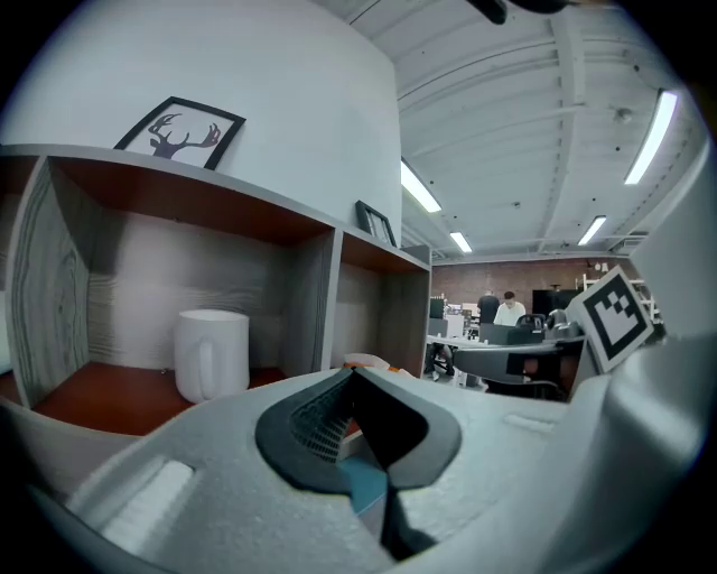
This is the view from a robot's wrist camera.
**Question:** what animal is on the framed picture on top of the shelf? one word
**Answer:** Deer

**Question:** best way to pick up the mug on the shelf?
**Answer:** Grip it gently by the handle

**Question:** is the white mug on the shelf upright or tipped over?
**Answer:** Upright

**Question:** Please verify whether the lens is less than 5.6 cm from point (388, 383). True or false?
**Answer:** false

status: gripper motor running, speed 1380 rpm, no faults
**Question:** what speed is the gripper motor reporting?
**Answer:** The gripper motor is reporting 1380 rpm.

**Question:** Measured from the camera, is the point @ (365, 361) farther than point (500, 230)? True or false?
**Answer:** false

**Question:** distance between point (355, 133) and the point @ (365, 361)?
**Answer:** around 56.3 cm

